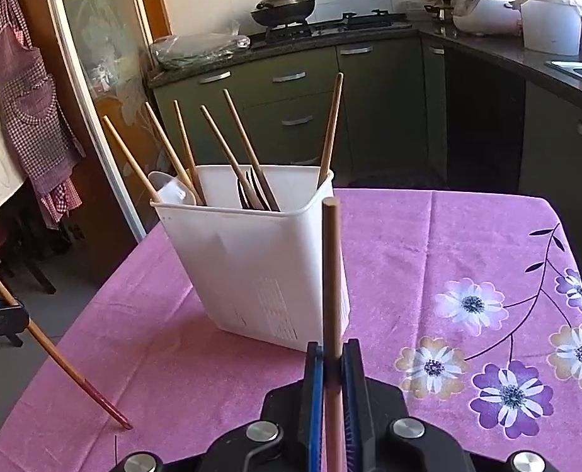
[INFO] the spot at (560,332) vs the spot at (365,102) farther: spot at (365,102)
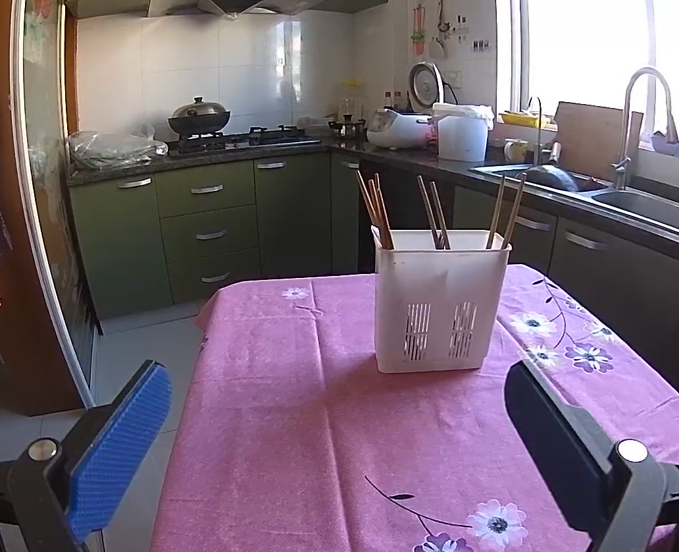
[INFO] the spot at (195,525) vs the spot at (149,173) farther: spot at (149,173)
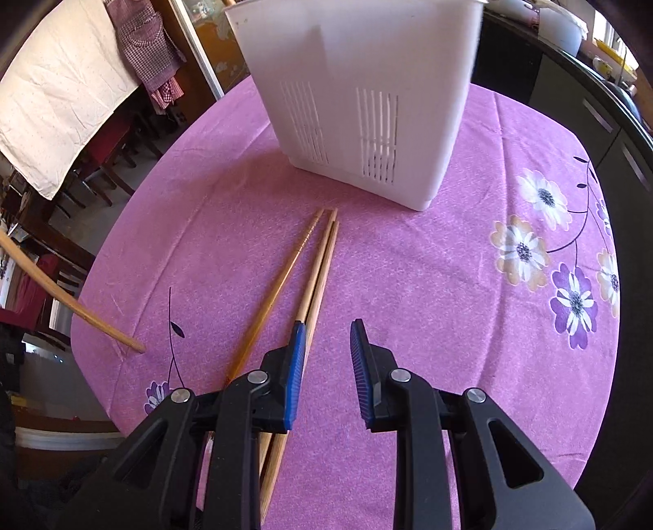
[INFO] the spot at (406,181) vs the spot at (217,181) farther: spot at (217,181)
